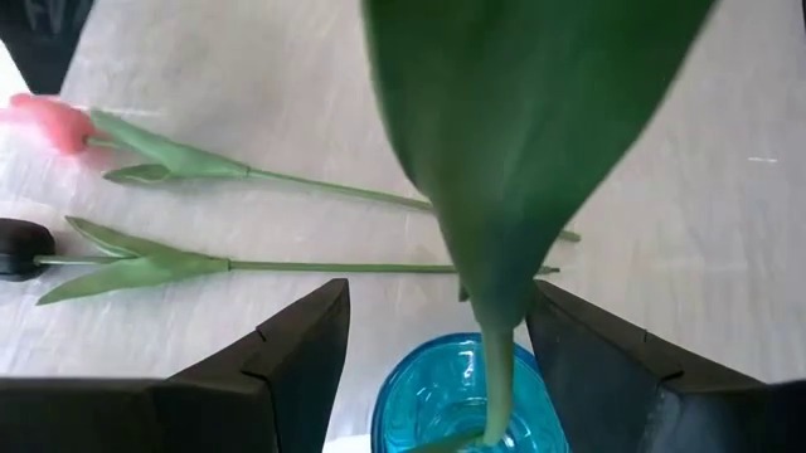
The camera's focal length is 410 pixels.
Q: If a finger tracing straight across the picture must touch the blue vase before the broad green leaf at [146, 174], does it start from the left or right?
A: right
Q: If a hand at the photo's centre retreats from the broad green leaf, does it go left or right?
A: right
